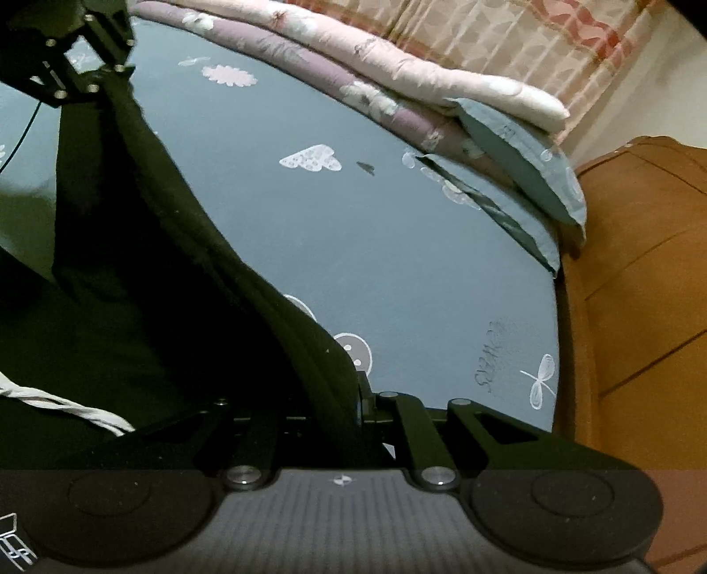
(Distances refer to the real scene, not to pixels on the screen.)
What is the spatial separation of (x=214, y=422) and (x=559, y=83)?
83.14 inches

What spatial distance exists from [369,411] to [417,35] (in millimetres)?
2179

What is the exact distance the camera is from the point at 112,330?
194mm

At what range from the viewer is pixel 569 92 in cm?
125.2

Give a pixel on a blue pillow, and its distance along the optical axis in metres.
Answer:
[522,168], 0.634 metres

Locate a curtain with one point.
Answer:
(530,35)

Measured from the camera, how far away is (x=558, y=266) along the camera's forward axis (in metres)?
0.678

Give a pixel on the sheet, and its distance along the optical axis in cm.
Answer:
(353, 264), 38.6 cm

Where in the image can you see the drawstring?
[66, 404]

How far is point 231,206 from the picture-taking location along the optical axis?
35.4 cm

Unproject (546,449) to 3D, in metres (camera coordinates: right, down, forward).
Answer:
(0.043, 0.031, 0.058)

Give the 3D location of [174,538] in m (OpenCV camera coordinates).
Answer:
(-0.026, 0.035, 0.036)

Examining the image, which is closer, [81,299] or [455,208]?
[81,299]

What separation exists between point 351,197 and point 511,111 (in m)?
0.468

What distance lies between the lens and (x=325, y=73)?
71.4 cm

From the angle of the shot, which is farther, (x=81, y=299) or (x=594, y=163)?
(x=594, y=163)

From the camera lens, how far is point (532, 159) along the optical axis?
0.600 m

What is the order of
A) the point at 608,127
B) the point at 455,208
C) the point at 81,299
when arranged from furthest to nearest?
the point at 608,127 > the point at 455,208 > the point at 81,299

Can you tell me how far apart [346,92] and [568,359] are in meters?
0.778

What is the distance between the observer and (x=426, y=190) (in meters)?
0.614

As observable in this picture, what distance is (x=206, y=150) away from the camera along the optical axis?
396mm

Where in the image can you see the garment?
(132, 264)
